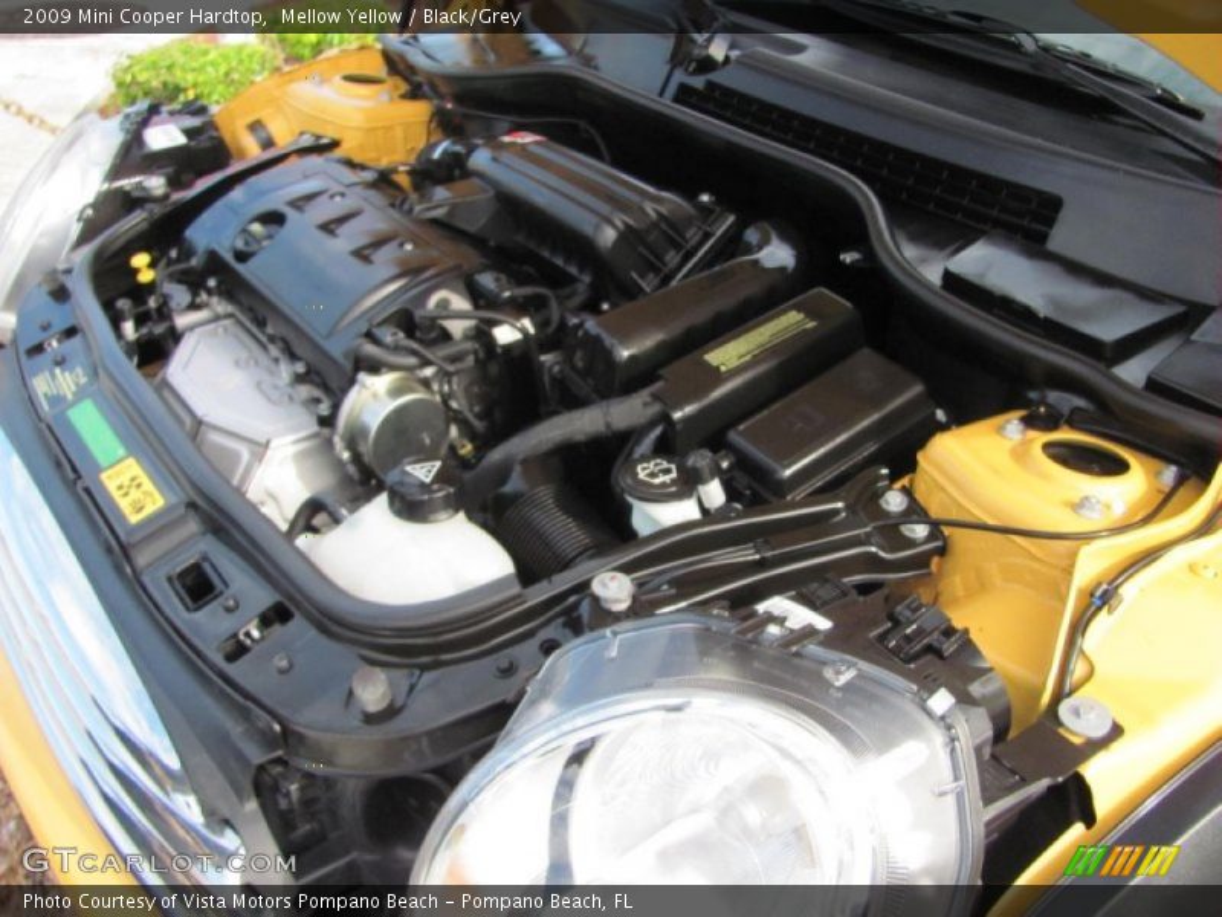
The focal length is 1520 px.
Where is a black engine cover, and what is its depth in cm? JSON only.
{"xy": [327, 257], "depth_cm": 144.3}
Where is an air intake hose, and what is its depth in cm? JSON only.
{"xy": [559, 437], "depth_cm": 132.2}
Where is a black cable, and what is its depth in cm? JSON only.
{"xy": [1039, 531], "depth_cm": 113.3}
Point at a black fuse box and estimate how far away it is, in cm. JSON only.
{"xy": [834, 427], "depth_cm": 128.0}
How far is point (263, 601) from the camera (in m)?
1.169
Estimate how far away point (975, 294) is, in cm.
129.7
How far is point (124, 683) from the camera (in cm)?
117.5
